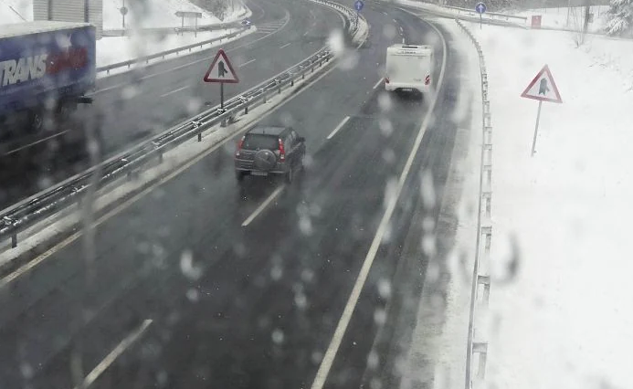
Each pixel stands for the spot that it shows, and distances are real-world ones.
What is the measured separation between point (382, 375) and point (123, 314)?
12.4ft

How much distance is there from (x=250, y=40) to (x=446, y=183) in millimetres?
35153

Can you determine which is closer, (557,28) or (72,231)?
(72,231)

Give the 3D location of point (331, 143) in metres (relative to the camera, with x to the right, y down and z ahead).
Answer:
(0.39, -1.49, 23.90)

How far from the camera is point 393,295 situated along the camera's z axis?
1315 cm

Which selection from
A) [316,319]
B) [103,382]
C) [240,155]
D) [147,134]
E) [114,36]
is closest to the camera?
[103,382]

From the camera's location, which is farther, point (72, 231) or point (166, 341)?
point (72, 231)

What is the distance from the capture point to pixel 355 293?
43.1 ft

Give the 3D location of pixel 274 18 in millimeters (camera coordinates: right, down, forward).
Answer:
(-3681, -15263, 69721)

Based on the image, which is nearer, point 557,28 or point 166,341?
point 166,341

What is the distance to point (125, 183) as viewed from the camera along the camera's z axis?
18197mm

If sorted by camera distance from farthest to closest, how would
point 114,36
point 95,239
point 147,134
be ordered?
point 114,36, point 147,134, point 95,239

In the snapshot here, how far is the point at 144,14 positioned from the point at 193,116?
33071mm

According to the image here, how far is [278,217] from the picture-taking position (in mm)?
16684

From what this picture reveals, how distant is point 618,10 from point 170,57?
2649cm

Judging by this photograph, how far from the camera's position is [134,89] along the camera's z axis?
31851 mm

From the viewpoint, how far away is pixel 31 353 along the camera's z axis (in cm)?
1029

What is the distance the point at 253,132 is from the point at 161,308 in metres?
8.50

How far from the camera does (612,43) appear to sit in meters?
42.7

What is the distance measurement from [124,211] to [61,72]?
397 inches

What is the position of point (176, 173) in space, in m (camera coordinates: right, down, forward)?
(-3.42, -0.50, 19.62)

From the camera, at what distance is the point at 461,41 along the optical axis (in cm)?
5401

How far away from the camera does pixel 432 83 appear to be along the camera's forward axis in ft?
119
